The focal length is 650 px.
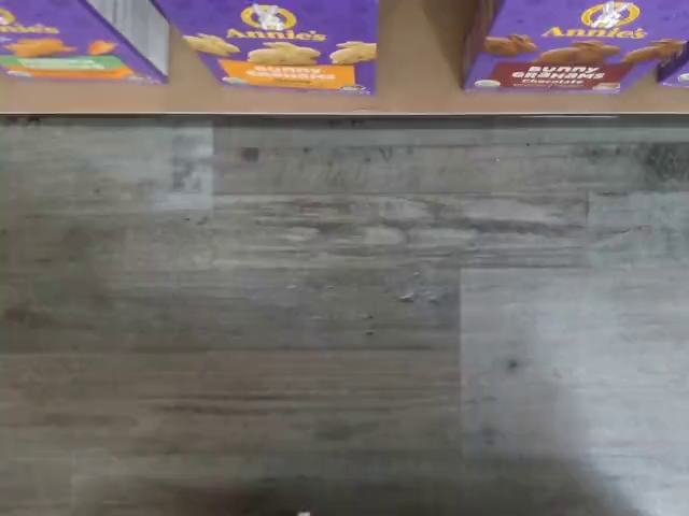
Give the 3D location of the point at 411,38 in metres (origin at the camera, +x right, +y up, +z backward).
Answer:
(0.052, 0.207, -0.582)

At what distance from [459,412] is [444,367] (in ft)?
0.153

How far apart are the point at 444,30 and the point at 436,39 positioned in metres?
0.010

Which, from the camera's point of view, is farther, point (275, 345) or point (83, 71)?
point (275, 345)

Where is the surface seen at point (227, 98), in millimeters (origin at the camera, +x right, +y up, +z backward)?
(-113, 154, -584)

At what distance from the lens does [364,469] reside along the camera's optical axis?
2.108ft

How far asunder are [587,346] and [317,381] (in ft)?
0.880

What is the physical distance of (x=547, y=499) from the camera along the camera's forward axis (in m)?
0.638

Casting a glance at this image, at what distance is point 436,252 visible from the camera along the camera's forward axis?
645 mm

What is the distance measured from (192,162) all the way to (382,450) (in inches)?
13.58

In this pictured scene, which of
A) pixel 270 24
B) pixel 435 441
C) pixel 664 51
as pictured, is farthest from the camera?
pixel 435 441

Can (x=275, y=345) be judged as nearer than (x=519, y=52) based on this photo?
No

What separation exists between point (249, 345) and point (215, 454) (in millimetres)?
112

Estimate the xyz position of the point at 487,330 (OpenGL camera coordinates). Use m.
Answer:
(0.132, -0.060, -0.643)

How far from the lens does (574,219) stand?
642 mm

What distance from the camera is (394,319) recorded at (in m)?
0.645

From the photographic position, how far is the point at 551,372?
64.0cm

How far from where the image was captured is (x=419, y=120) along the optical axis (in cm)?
65.0

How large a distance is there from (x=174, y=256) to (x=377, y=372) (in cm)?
23.4

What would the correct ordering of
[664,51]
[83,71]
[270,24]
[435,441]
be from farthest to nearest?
[435,441]
[83,71]
[664,51]
[270,24]

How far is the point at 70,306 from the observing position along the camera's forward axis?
0.654 m

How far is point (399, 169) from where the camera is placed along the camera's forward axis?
64.9 cm
